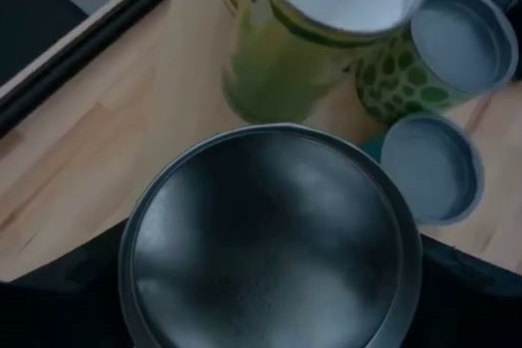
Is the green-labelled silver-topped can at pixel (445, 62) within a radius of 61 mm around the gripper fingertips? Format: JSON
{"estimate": false}

